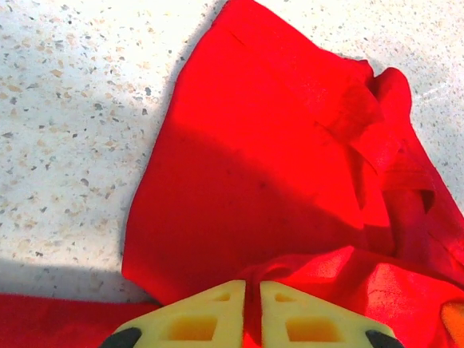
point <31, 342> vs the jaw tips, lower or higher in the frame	lower
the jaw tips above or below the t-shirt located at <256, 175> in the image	below
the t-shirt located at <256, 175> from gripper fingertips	98 mm
